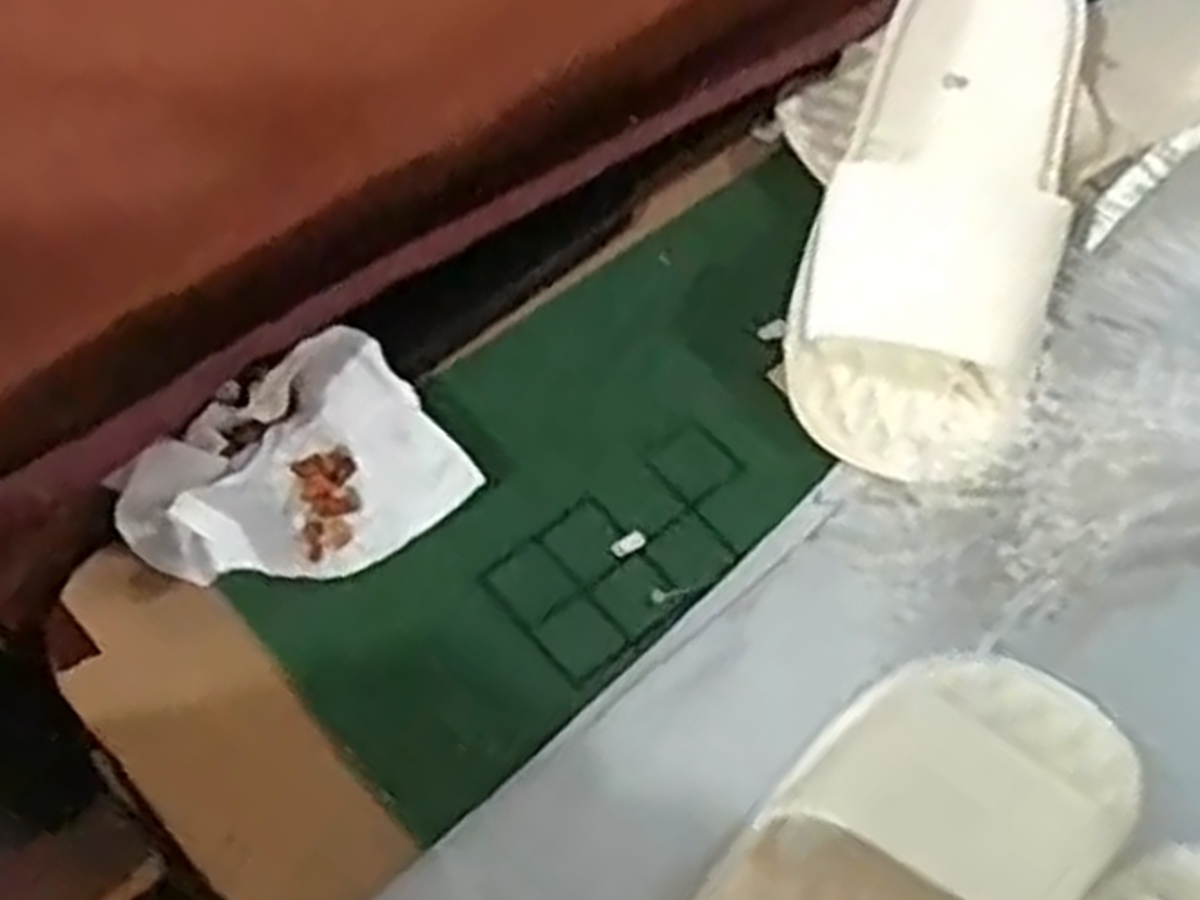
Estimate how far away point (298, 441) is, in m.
0.510
